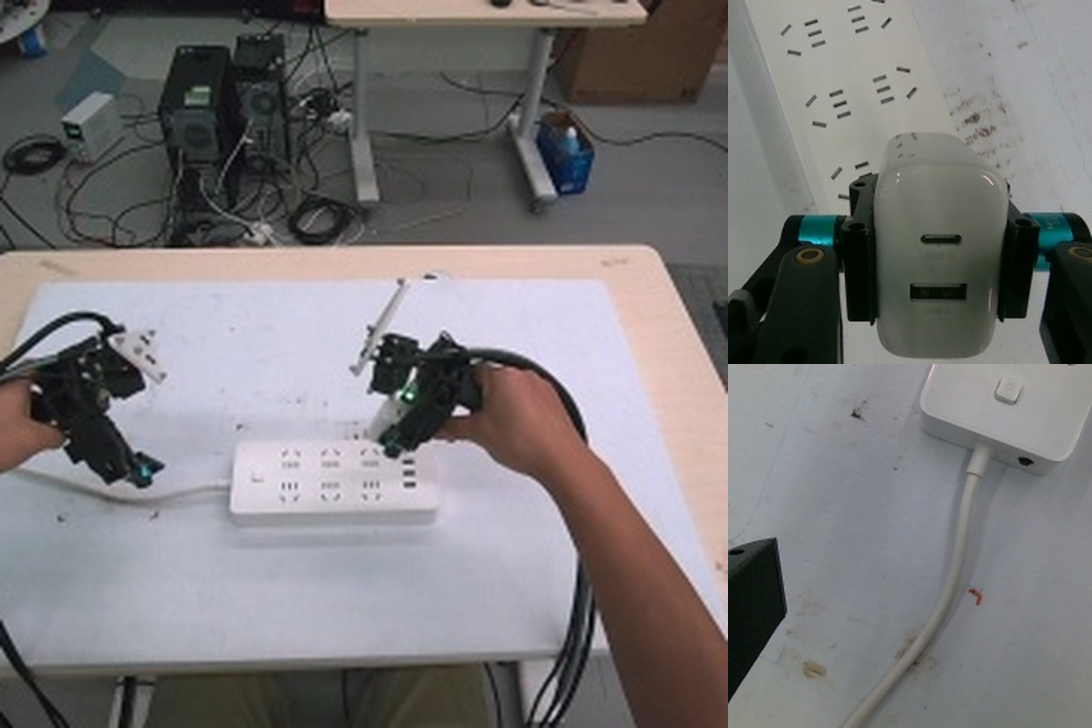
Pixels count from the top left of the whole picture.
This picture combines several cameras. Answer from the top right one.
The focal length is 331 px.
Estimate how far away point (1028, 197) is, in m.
0.212
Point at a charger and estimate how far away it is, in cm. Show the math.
Position in the image: (942, 263)
Endpoints: (877, 245), (1001, 245)
Size in pixels = 1001 - 877 = 124 px
True size ~ 2.9 cm
Depth = focal length * true size / size in pixels = 331 * 2.9 / 124 = 7.7 cm
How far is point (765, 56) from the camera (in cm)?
18.0
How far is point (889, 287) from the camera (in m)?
0.080
